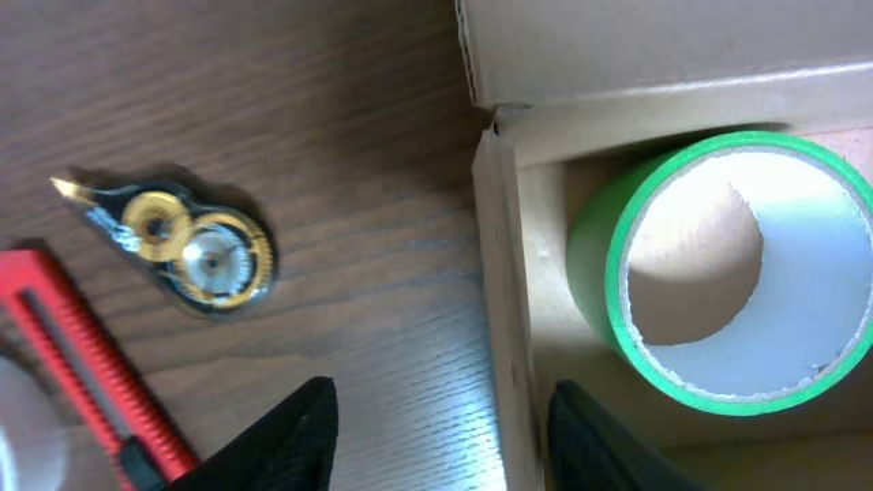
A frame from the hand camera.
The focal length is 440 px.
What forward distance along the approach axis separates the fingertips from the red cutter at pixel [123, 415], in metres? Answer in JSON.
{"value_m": 0.069}
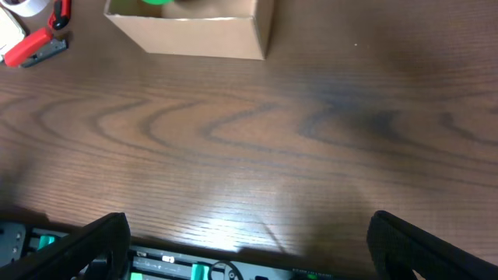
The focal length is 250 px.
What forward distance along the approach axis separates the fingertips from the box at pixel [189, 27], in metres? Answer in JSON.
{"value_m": 0.258}
